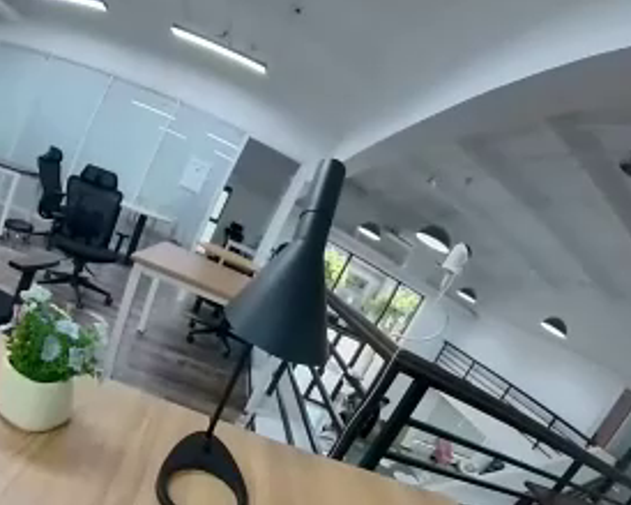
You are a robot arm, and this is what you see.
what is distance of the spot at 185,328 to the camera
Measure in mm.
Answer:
About 3262 mm.
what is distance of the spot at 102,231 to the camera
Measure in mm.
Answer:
About 3018 mm.
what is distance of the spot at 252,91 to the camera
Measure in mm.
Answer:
About 5313 mm.
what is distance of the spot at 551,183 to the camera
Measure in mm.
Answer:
About 3780 mm.
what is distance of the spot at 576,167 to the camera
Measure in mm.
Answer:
About 3272 mm.
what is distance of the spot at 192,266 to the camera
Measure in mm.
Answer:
About 2269 mm.
